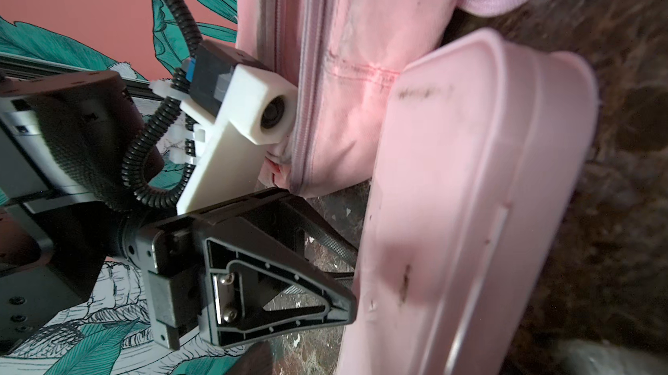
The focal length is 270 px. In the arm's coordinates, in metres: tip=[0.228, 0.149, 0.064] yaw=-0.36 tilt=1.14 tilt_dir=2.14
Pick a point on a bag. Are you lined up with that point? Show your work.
Bag: at (341, 18)
Where the gripper would land if lowered vertically: (466, 329)
Gap right in the picture ≈ -0.006 m
Gap up in the picture ≈ 0.122 m
Picture right, in the arm's axes = (cos(yaw), sin(yaw)) = (cos(-0.36), sin(-0.36)) = (0.936, -0.352)
Picture up, in the arm's axes = (-sin(yaw), cos(yaw)) = (0.352, 0.936)
Move = gap right * picture right + gap up * picture up = -0.006 * (0.936, -0.352) + 0.122 * (0.352, 0.936) = (0.037, 0.116) m
Target = tip + move = (0.228, 0.149) + (0.037, 0.116) = (0.265, 0.265) m
Length of the move = sqrt(0.037^2 + 0.116^2) = 0.122 m
Lined up (within 0.02 m)? 0.122 >= 0.02, so no
